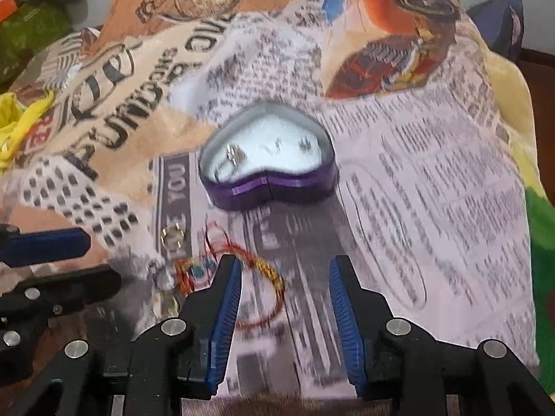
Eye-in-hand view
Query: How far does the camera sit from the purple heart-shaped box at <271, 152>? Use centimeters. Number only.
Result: 25.4
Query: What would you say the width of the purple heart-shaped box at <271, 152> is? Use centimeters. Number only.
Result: 10.1
